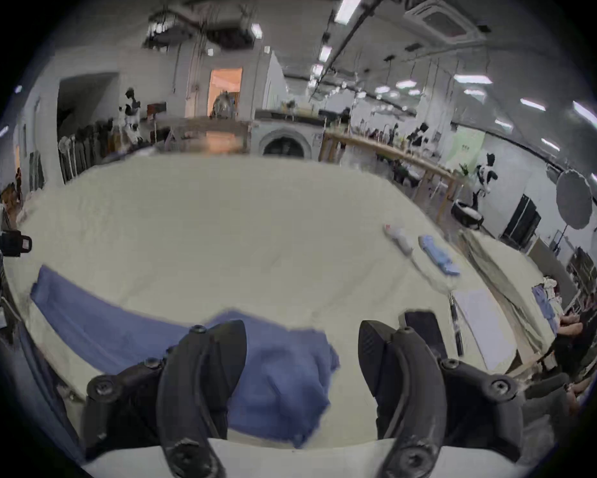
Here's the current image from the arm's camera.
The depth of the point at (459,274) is 385 mm.
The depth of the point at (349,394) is 171 mm.
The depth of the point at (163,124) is 1229 mm.
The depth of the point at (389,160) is 5490 mm.
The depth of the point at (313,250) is 387 mm.
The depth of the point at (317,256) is 375 mm.
